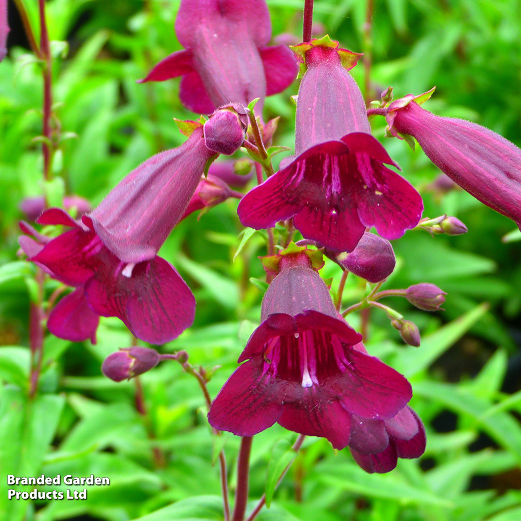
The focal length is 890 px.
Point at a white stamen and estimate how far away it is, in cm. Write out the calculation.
Position in the image: (306, 370)
Edges: (304, 335), (307, 386)
Span in the image = √((307 − 304)² + (386 − 335)²) = 51 px
True span ≈ 1.1 cm
Distance = focal length × true span / span in the image = 890 × 1.1 / 51 = 19.2 cm
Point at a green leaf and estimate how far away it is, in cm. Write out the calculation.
Position in the image: (376, 485)
Edges: (314, 469), (453, 505)
Span in the image = √((453 − 314)² + (505 − 469)²) = 144 px
True span ≈ 4.5 cm
Distance = focal length × true span / span in the image = 890 × 4.5 / 144 = 27.8 cm
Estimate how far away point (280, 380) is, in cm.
18.7
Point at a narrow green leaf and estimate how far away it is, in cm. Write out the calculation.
Position in the image: (435, 344)
Edges: (398, 371), (487, 305)
Span in the image = √((487 − 398)² + (371 − 305)²) = 111 px
True span ≈ 4.0 cm
Distance = focal length × true span / span in the image = 890 × 4.0 / 111 = 32.1 cm
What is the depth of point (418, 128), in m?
0.190
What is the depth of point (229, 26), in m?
0.216
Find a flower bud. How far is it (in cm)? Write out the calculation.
Position in the image: (368, 258)
Edges: (325, 255), (395, 259)
Span in the image = √((395 − 325)² + (259 − 255)²) = 70 px
True span ≈ 1.5 cm
Distance = focal length × true span / span in the image = 890 × 1.5 / 70 = 19.1 cm
